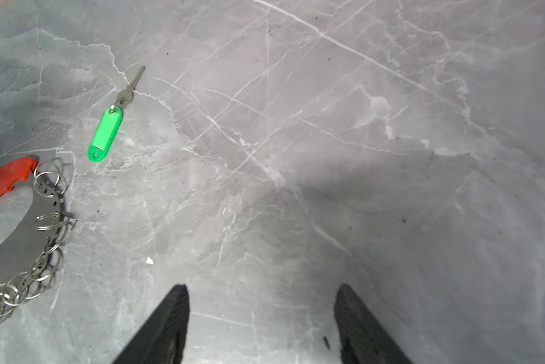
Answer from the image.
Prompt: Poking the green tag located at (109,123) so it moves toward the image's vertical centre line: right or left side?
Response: left

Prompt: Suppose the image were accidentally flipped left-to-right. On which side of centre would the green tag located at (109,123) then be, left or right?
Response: right

